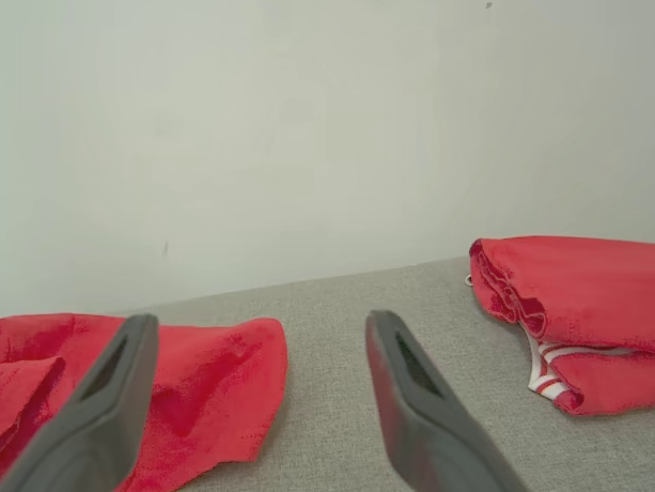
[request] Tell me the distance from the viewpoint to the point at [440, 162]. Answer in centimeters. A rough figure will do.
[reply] 61
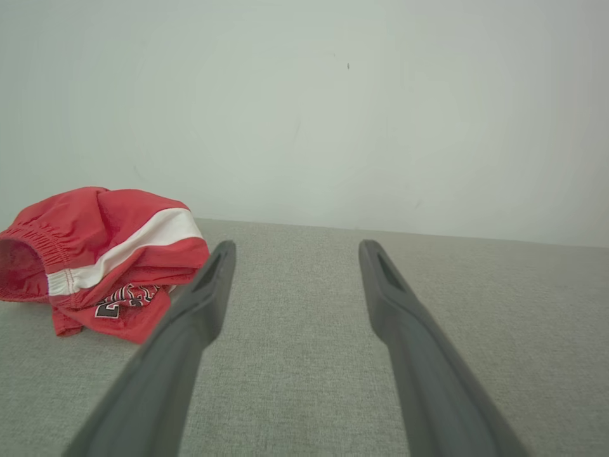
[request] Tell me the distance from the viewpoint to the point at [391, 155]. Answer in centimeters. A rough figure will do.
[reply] 62
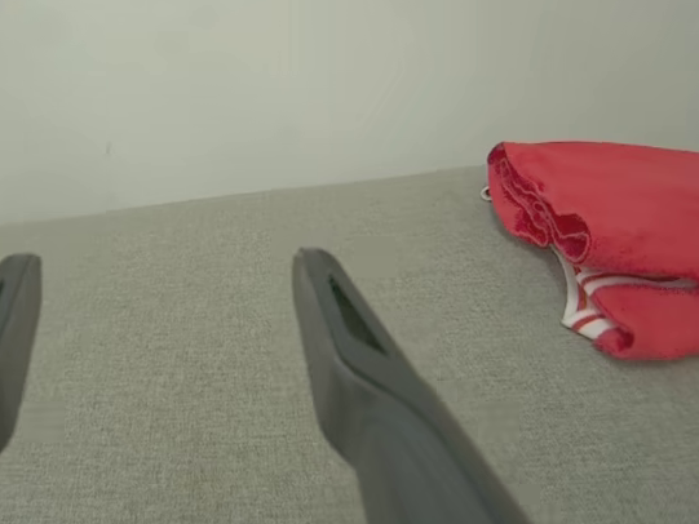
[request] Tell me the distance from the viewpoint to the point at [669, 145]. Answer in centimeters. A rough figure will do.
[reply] 67
